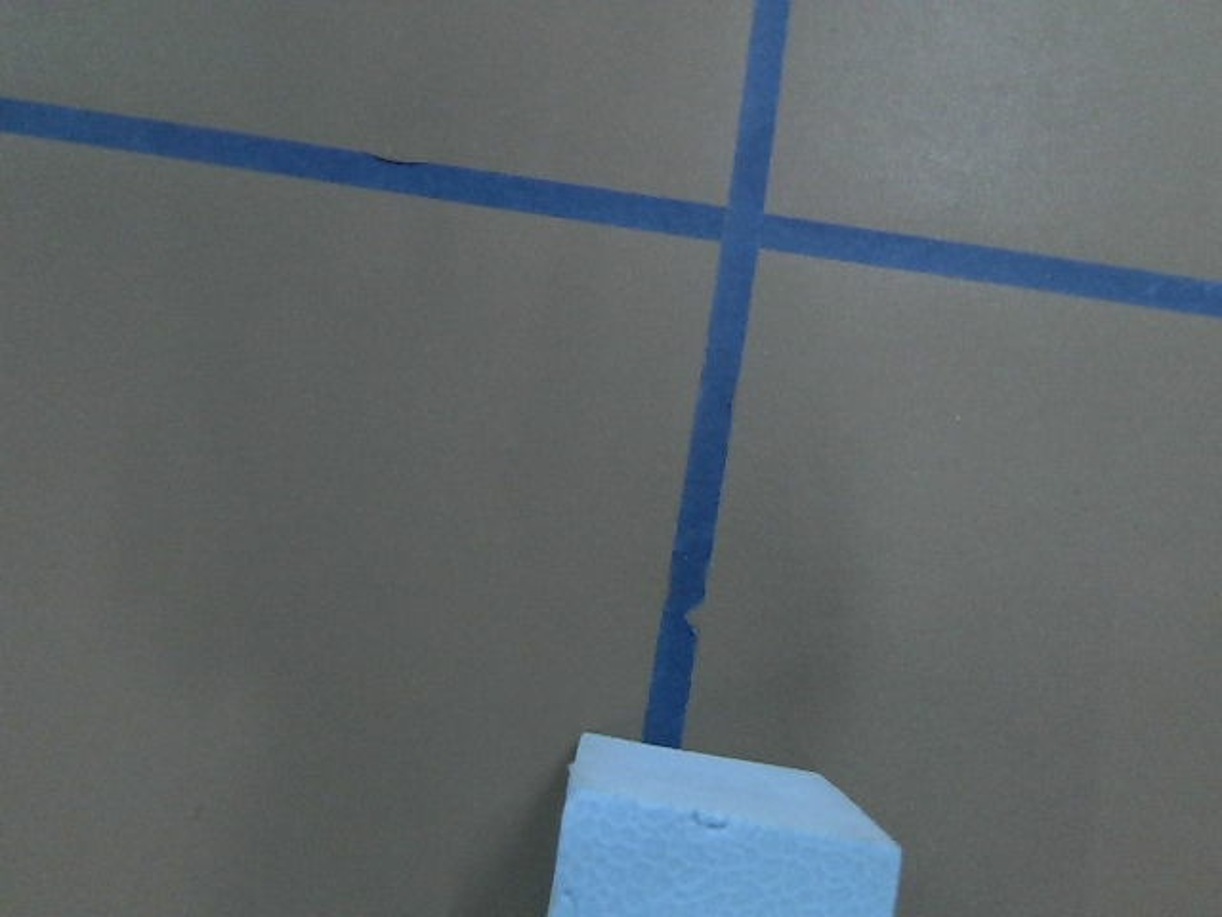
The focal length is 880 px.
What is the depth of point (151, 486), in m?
0.22
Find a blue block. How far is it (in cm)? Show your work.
Position in the image: (673, 831)
Edge pixels: (561, 823), (898, 873)
Span in the image = sqrt((898 - 561)**2 + (873 - 823)**2) = 341 px
Actual span ~ 5.8 cm
Depth = focal length * actual span / span in the image = 880 * 5.8 / 341 = 15.0 cm
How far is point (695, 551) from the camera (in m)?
0.22
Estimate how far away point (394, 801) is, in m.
0.21
